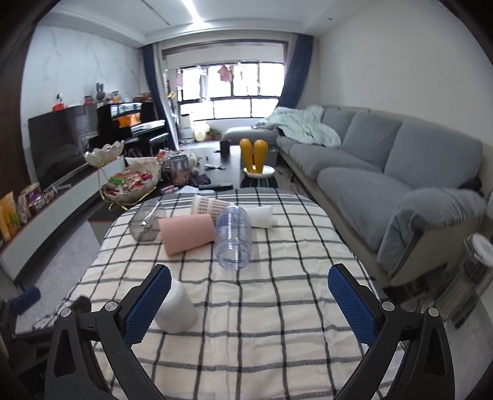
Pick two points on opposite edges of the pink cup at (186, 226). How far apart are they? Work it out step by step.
Real size ≈ 6.5 cm
Edge pixels: (184, 215), (191, 248)
Size in the image = √((191 − 184)² + (248 − 215)²) = 34 px
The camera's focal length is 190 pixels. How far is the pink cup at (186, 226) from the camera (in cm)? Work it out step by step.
Distance from the camera = focal length × real size / size in the image = 190 × 6.5 / 34 = 36.3 cm
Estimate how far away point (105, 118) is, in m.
1.695
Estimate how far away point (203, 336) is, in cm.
21.5
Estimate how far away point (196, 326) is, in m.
0.229
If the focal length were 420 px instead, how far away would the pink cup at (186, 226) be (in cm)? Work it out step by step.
Distance from the camera = focal length × real size / size in the image = 420 × 6.5 / 34 = 80.3 cm
